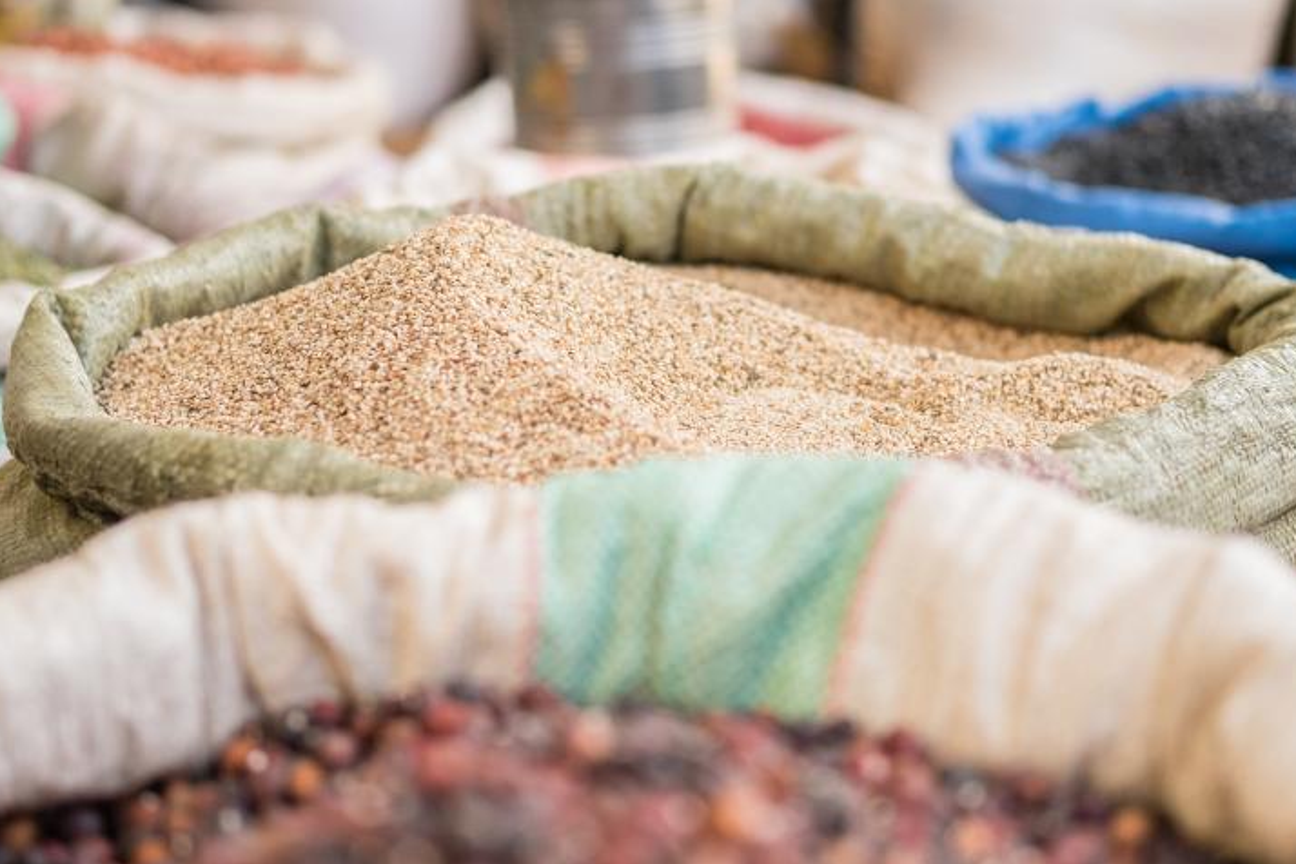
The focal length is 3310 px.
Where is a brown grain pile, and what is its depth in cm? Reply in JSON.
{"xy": [579, 369], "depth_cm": 144.5}
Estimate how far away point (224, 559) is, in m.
1.261
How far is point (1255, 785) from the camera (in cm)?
118.2
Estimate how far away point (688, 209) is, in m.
1.694
